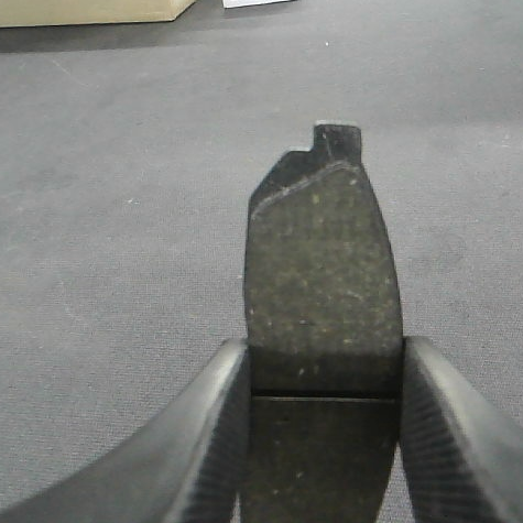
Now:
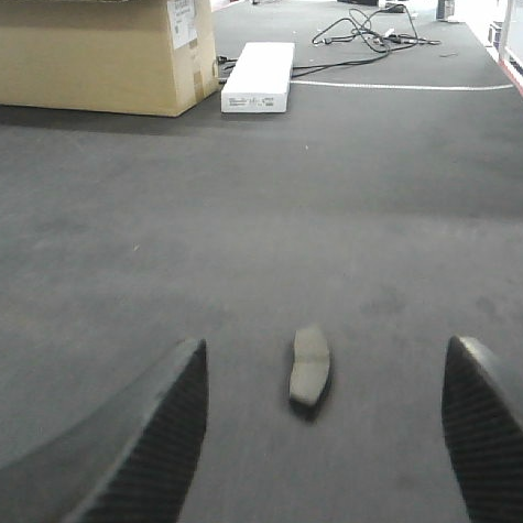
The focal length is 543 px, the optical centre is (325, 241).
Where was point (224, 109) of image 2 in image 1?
[226, 4]
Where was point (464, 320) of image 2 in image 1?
out of view
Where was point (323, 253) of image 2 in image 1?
hidden
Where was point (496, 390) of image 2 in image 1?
on the gripper
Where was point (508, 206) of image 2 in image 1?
out of view
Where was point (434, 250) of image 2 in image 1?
[494, 171]
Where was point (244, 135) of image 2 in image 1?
[251, 36]
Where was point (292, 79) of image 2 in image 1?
out of view
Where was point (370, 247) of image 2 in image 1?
[412, 174]
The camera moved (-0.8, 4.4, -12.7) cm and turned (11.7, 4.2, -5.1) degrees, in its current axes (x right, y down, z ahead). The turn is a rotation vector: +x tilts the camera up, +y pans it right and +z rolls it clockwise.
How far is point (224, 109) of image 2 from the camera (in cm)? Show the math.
Match in image 1: (226, 4)
Lens distortion: small
With the camera's turn undone = (226, 4) rotated by (-11.7, -4.2, 5.1) degrees = (208, 115)
Shift in x = 208 - 224 = -16 px
Pixels from centre = 208 - 325 = -117 px
Depth = (focal length · move right - pixels from centre · move ahead) / shift = (543 · (-0.8) - (-117) · (-12.7)) / (-16) = (-434.4 - 1485.9) / (-16) = -1920.3 / (-16) = 120.0 cm
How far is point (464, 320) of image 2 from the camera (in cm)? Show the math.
Match in image 1: out of view, so can't triangulate
Depth ≈ 55.4 cm
